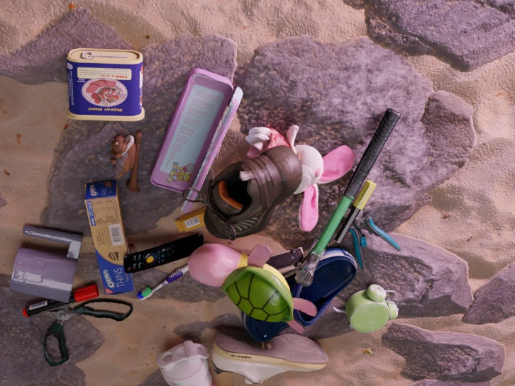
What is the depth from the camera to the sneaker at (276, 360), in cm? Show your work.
Edge pixels: (211, 356), (328, 360)
Real size parallel to the image plane ≈ 23.4 cm
Size in pixels = √((328 − 211)² + (360 − 356)²) = 117 px
Focal length ≈ 650 px
Distance = focal length × real size / size in pixels = 650 × 23.4 / 117 = 130.0 cm
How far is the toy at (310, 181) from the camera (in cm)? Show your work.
Edge pixels: (249, 130), (332, 182)
Real size parallel to the image plane ≈ 15.9 cm
Size in pixels = √((332 − 249)² + (182 − 130)²) = 98 px
Distance = focal length × real size / size in pixels = 650 × 15.9 / 98 = 105.5 cm
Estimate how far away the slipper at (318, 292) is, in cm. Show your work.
Edge pixels: (252, 339), (351, 255)
Real size parallel to the image plane ≈ 24.3 cm
Size in pixels = √((351 − 252)² + (339 − 255)²) = 130 px
Distance = focal length × real size / size in pixels = 650 × 24.3 / 130 = 121.5 cm
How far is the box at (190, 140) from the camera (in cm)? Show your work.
Edge pixels: (220, 75), (169, 190)
Real size parallel to the image plane ≈ 19.8 cm
Size in pixels = √((220 − 169)² + (190 − 75)²) = 126 px
Distance = focal length × real size / size in pixels = 650 × 19.8 / 126 = 102.1 cm
